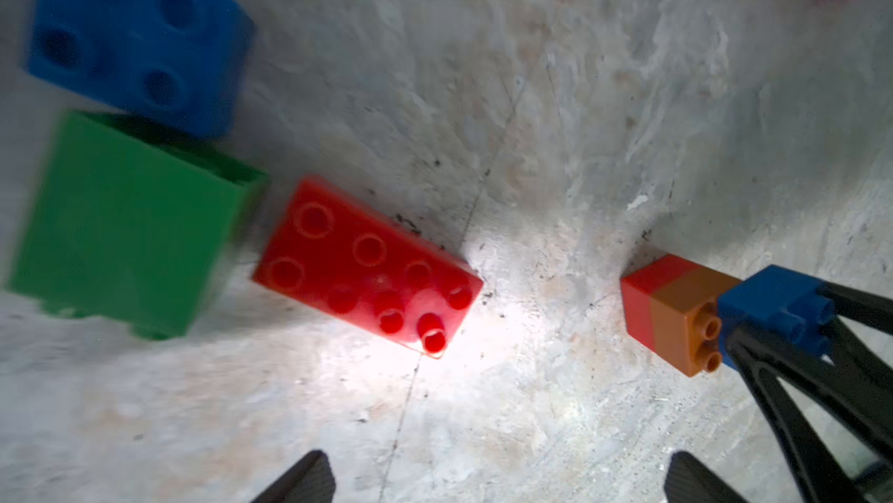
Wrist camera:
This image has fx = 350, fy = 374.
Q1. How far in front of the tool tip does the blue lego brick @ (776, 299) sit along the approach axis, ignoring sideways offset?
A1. About 5.3 centimeters along the axis.

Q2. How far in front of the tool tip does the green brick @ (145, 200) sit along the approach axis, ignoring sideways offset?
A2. About 1.5 centimeters along the axis.

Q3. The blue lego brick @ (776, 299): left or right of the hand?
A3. Right for the blue lego brick @ (776, 299).

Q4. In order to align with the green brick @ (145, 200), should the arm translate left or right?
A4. Pretty sure it's left.

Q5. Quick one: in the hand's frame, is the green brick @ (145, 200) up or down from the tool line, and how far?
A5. The gripper should go 6.4 centimeters up.

